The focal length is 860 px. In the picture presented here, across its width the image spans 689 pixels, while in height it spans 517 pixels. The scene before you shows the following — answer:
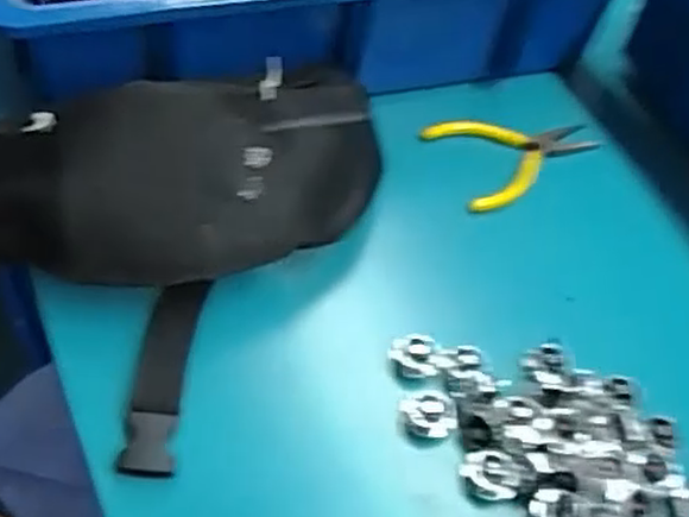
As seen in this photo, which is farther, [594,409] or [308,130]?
[308,130]

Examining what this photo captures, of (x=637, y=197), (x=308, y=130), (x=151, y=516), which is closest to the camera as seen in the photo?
(x=151, y=516)

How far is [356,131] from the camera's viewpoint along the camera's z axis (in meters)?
0.533

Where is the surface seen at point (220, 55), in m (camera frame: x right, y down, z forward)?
(-0.078, -0.127, 0.530)

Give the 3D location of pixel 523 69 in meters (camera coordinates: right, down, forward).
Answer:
(0.135, -0.144, 0.658)

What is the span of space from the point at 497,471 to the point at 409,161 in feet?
0.757

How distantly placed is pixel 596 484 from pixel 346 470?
12.9 cm

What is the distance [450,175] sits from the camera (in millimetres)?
590

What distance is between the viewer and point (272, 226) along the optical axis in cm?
47.9

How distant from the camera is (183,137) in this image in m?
0.466

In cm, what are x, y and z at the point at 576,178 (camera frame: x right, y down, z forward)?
(16.2, -5.6, 60.7)

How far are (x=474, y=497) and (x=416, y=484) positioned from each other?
30 mm

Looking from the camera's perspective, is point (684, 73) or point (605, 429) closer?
point (605, 429)

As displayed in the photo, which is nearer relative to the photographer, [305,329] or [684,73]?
[305,329]

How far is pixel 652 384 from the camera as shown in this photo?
20.32 inches

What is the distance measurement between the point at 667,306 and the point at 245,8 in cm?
31.5

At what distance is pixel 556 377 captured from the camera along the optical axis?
0.486 metres

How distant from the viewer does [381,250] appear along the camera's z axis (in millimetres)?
546

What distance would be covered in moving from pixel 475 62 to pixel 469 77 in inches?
0.71

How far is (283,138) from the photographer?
519 mm

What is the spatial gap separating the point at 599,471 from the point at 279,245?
0.207 m

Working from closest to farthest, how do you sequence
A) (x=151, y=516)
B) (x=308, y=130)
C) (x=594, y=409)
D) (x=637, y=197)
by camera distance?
(x=151, y=516) < (x=594, y=409) < (x=308, y=130) < (x=637, y=197)

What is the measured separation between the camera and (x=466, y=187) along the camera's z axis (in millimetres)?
584
